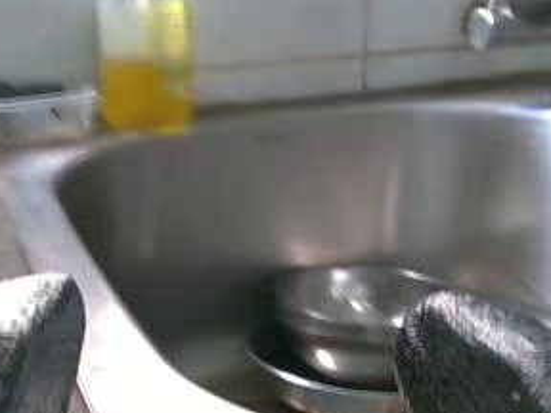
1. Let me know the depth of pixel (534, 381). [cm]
7.6 centimeters
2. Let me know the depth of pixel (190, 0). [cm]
65.5 centimeters
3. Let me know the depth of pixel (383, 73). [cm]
74.7 centimeters
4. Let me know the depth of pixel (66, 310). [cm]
9.1 centimeters
